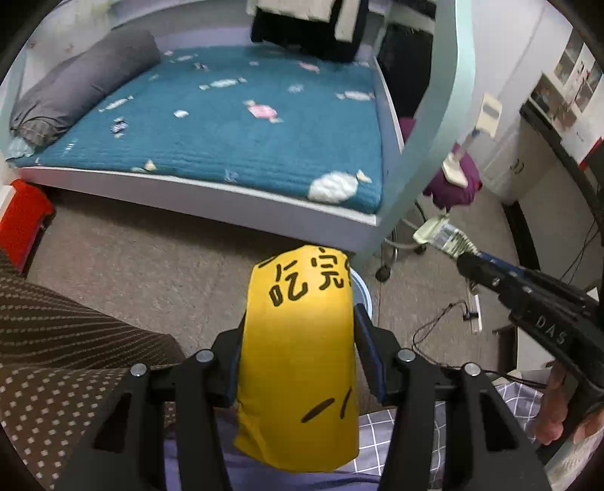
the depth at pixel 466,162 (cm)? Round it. About 53 cm
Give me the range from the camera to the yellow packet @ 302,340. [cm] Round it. About 8 cm
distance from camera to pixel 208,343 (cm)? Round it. About 67 cm
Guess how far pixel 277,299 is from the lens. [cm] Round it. About 9 cm
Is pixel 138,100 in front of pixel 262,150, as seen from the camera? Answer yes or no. No
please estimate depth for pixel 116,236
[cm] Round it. About 76 cm
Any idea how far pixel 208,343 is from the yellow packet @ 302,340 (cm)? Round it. About 72 cm
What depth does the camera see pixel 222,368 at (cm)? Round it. About 7 cm
